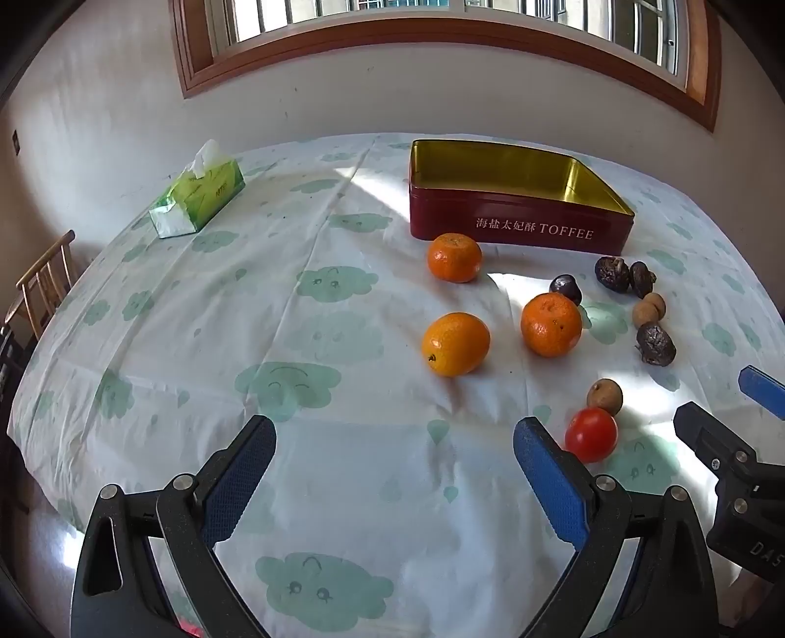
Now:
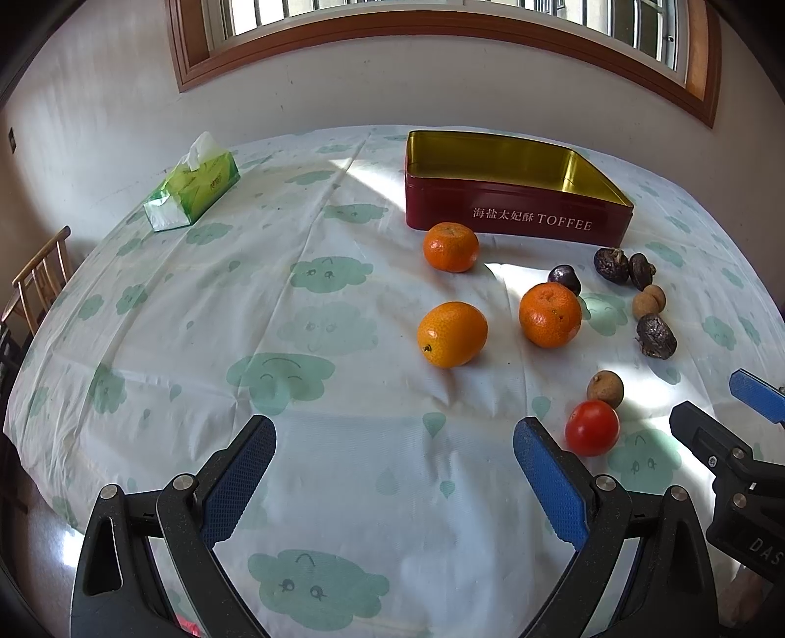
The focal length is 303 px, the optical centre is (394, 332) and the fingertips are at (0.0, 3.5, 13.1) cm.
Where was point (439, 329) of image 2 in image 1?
[443, 339]
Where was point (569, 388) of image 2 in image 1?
[569, 396]
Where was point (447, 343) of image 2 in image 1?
[450, 353]
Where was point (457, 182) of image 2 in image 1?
[460, 192]
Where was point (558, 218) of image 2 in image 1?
[560, 227]
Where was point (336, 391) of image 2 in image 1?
[342, 399]
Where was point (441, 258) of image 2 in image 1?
[445, 268]
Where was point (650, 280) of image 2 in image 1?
[650, 288]
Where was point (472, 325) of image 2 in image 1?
[475, 335]
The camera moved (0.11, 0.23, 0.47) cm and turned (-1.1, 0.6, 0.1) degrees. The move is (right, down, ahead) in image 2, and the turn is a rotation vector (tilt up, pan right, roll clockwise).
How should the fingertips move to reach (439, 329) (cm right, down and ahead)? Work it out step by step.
In image 1: (443, 339)
Lens distortion: small
Corrected for the turn = (443, 339) rotated by (1.1, -0.6, -0.1) degrees = (440, 333)
Disparity in y = 333 − 329 = 4 px, too small to triangulate
Depth by eye ≈ 15.6 cm
Right of the camera = (x − centre x) × depth ÷ focal length = (439 − 394) × 15.6 ÷ 303 = 2.3 cm
Down from the camera = (y − centre y) × depth ÷ focal length = (329 − 332) × 15.6 ÷ 303 = -0.2 cm
From the fingertips = (right, down, depth) − fingertips = (2.3, -0.2, 15.6) − (0.0, 3.5, 13.1) = (2.3, -3.7, 2.5) cm
Between the fingers? no
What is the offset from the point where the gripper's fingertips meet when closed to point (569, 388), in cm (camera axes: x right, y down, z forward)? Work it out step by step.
In image 1: (569, 396)
Lens distortion: too large to triangulate
Depth by eye ≈ 15.9 cm
Right of the camera ≈ 10.6 cm
Down from the camera ≈ 3.4 cm
From the fingertips = (right, down, depth) − fingertips = (10.6, 3.4, 15.9) − (0.0, 3.5, 13.1) = (10.6, -0.1, 2.8) cm
Between the fingers? no
